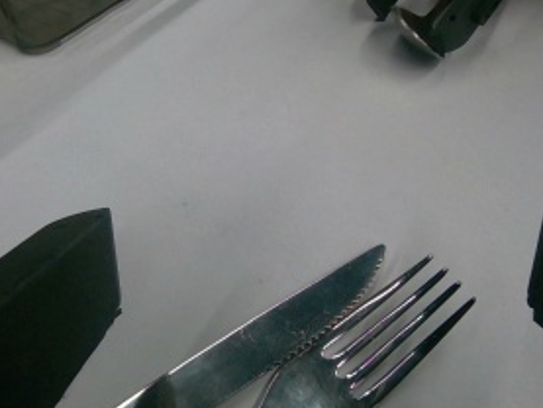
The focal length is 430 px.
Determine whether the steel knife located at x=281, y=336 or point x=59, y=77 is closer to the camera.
The steel knife located at x=281, y=336 sits closer.
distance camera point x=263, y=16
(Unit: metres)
It's about 0.224 metres away.
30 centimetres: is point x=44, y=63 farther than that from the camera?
No
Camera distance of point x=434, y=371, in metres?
0.124 metres, roughly.
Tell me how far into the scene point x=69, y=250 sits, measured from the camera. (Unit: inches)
About 3.0 inches from the camera.
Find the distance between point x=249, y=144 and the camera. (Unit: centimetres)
Estimated at 17.1 centimetres.
